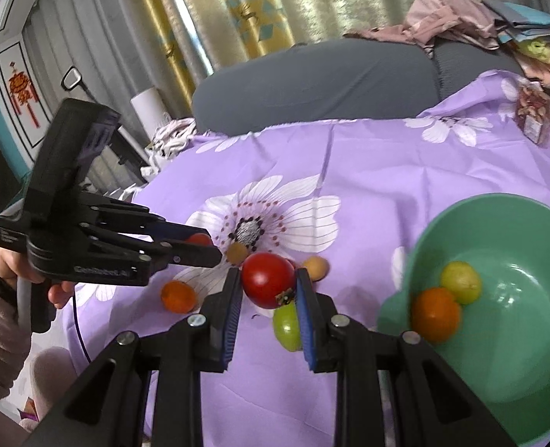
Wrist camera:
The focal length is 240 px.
From the viewpoint, the spot at pixel (x=192, y=137) is farther than the spot at pixel (x=223, y=214) by approximately 15.4 inches.
Seen from the camera, the spot at pixel (x=431, y=91) lies at a depth of 16.3 inches.
The z-distance from the camera to the spot at pixel (x=271, y=144) is 20.0 inches.
